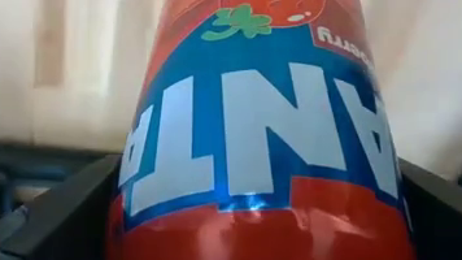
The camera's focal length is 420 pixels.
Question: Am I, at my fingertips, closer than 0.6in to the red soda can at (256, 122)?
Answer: No.

